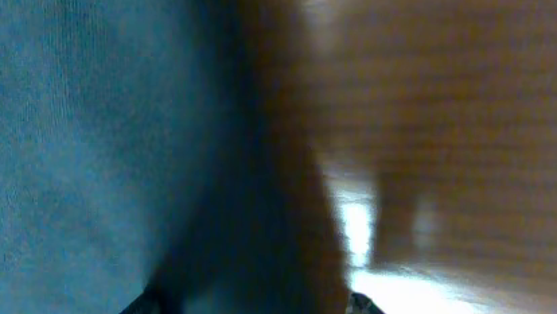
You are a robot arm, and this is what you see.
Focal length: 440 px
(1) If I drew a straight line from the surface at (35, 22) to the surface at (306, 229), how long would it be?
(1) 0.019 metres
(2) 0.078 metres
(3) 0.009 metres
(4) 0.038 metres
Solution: 2
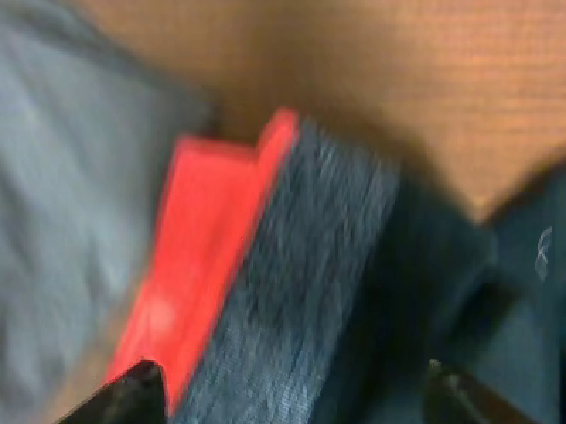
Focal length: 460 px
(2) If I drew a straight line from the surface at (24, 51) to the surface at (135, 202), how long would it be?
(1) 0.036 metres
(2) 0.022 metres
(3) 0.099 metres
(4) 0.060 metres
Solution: 4
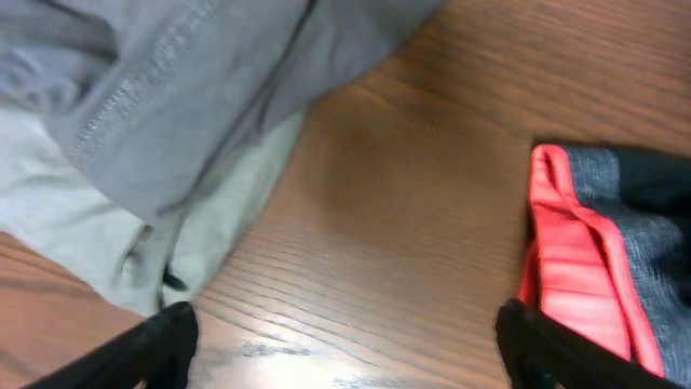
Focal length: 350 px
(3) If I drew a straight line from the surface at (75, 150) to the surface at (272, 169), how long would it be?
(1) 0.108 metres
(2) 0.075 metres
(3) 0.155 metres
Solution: 1
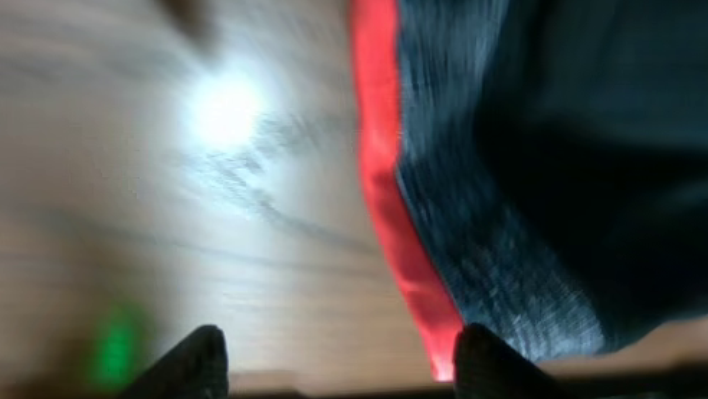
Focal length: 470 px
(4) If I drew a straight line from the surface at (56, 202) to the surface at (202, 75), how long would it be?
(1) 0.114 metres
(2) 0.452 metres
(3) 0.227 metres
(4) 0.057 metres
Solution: 4
